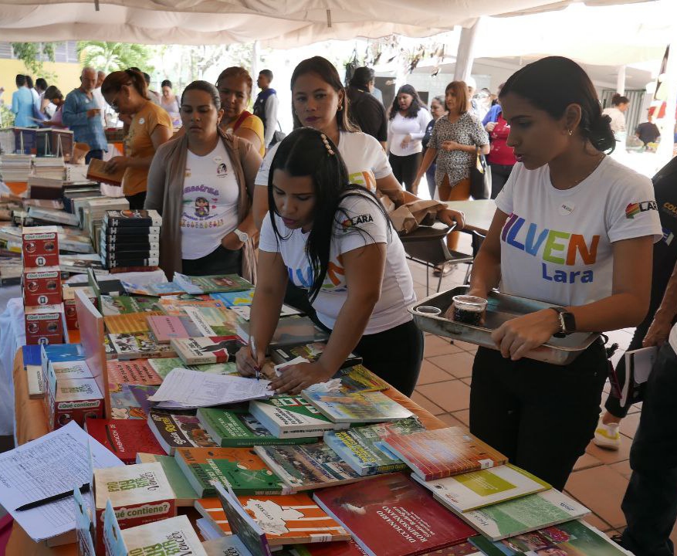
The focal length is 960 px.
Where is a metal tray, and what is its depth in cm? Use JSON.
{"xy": [494, 321], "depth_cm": 204.7}
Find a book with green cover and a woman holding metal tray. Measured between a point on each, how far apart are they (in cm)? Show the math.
Book with green cover: at (484, 486), depth ≈ 172.2 cm
Woman holding metal tray: at (558, 263), depth ≈ 192.8 cm
Offset in the image plane ≈ 44.0 cm
Depth offset = 192.8 - 172.2 = 20.6 cm
Distance = sqrt(offset in the image plane^2 + depth offset^2) = sqrt(44.0^2 + 20.6^2) = 48.6 cm
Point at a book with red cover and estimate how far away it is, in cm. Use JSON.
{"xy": [443, 452], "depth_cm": 180.9}
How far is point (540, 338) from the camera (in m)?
1.772
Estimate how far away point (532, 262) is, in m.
1.973
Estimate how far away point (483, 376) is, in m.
2.102
